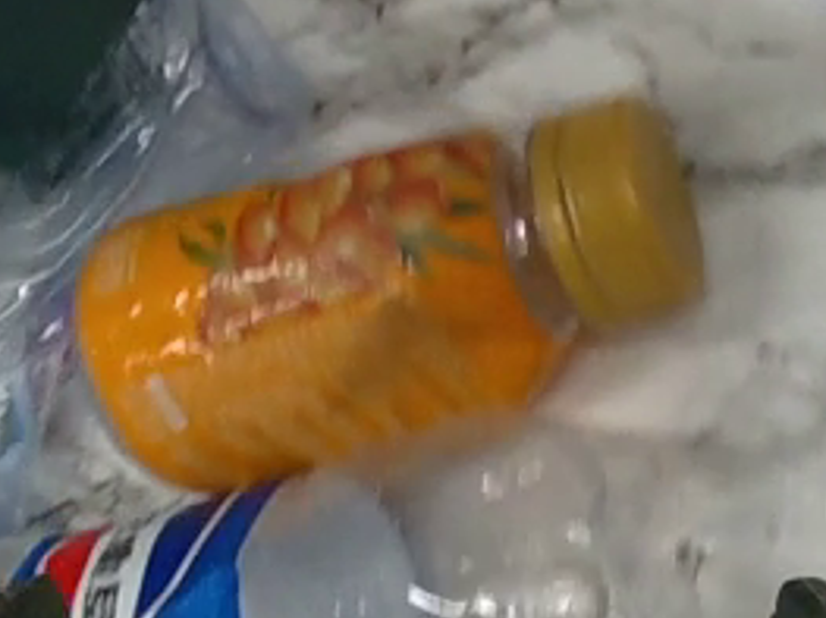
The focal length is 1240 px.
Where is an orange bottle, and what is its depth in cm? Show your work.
Pixel: (274, 330)
Edge pixels: (90, 380), (693, 215)
Apparent size = sqrt((693 - 90)^2 + (380 - 215)^2) = 625 px
Physical size: about 11.8 cm
Depth = focal length * physical size / apparent size = 1240 * 11.8 / 625 = 23.4 cm
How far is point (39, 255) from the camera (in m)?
0.261
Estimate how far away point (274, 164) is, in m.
0.275
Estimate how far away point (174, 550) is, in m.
0.238
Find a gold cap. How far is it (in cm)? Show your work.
Pixel: (610, 189)
Edge pixels: (584, 107), (646, 321)
Apparent size = sqrt((646 - 584)^2 + (321 - 107)^2) = 223 px
Physical size: about 3.8 cm
Depth = focal length * physical size / apparent size = 1240 * 3.8 / 223 = 21.1 cm
